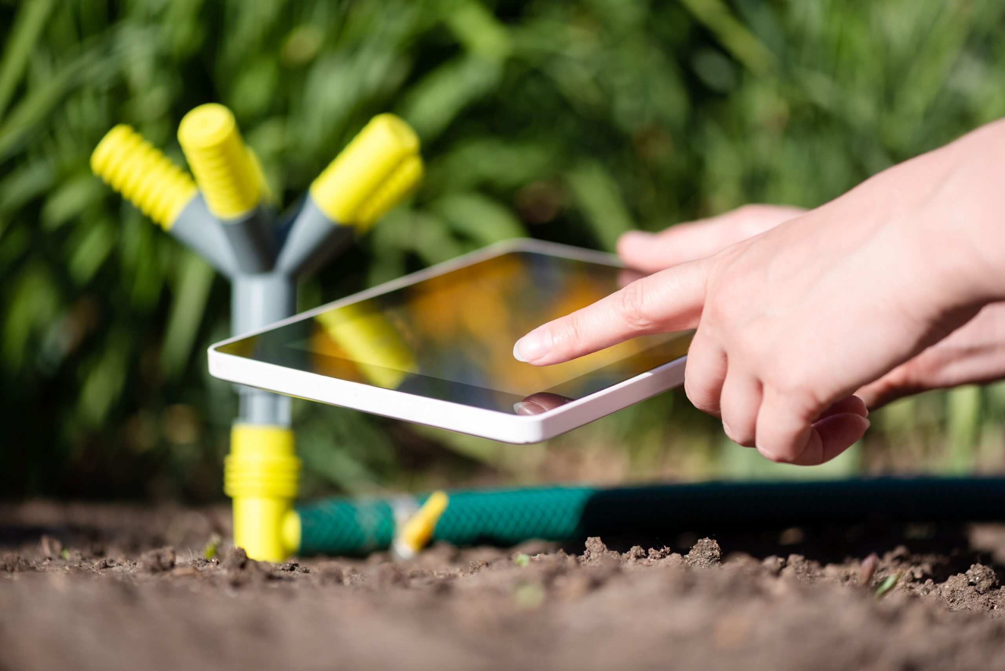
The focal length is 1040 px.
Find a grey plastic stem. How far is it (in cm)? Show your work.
Pixel: (252, 317)
Endpoints: (260, 274), (262, 423)
Size in pixels = √((262 - 260)² + (423 - 274)²) = 149 px
Physical size ≈ 6.3 cm
Distance = focal length × physical size / size in pixels = 1040 × 6.3 / 149 = 44.0 cm
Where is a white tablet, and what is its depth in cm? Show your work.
Pixel: (462, 348)
Endpoints: (209, 355), (687, 340)
Size in pixels = √((687 - 209)² + (355 - 340)²) = 478 px
Physical size ≈ 18.8 cm
Distance = focal length × physical size / size in pixels = 1040 × 18.8 / 478 = 40.9 cm
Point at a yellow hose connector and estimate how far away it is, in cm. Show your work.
Pixel: (264, 490)
Endpoints: (257, 424), (269, 560)
Size in pixels = √((269 - 257)² + (560 - 424)²) = 137 px
Physical size ≈ 5.6 cm
Distance = focal length × physical size / size in pixels = 1040 × 5.6 / 137 = 42.5 cm
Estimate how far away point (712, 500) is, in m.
0.497
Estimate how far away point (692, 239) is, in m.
0.513
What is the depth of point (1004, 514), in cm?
53.3
